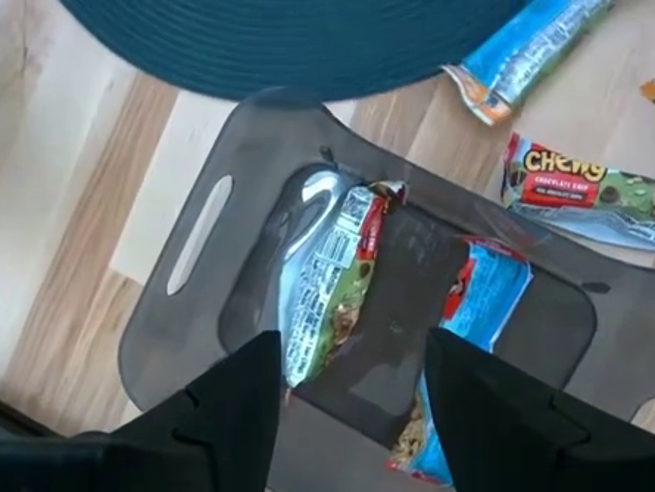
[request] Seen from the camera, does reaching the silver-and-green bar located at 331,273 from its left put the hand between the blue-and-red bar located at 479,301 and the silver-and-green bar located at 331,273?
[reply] no
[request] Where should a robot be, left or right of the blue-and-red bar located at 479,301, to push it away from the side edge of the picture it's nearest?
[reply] right
